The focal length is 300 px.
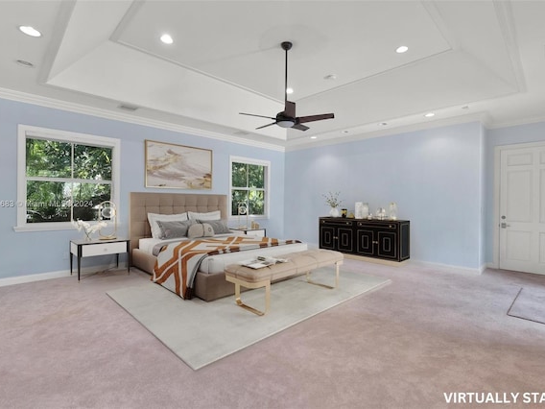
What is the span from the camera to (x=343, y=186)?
22.5 ft

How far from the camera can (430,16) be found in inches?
100

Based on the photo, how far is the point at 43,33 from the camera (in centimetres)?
273

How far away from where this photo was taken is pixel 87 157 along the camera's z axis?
493 cm

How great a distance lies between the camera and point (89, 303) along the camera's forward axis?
3.45m

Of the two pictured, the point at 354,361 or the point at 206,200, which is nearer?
the point at 354,361

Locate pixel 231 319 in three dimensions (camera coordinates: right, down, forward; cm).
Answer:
(-41, 115, 300)

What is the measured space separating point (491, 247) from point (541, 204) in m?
1.04

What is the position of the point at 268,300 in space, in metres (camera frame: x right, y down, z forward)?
(-0.04, 1.00, 3.12)

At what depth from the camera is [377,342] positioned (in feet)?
8.40

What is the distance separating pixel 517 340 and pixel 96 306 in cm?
422

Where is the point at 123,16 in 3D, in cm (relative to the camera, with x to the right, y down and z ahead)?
(-134, -169, 270)

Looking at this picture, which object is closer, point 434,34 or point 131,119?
point 434,34

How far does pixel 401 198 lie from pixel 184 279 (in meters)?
4.43

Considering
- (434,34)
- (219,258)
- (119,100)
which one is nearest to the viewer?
(434,34)

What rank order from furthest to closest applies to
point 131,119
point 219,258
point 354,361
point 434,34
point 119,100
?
point 131,119 > point 119,100 > point 219,258 > point 434,34 > point 354,361

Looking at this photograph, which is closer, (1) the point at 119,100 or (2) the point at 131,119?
(1) the point at 119,100

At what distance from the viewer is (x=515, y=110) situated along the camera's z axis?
4724 mm

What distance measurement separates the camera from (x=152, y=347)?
2.47 meters

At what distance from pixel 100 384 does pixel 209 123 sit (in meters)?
4.53

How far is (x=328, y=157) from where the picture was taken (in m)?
7.15

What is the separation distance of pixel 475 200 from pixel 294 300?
3.70 m

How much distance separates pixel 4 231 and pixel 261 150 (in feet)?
16.6
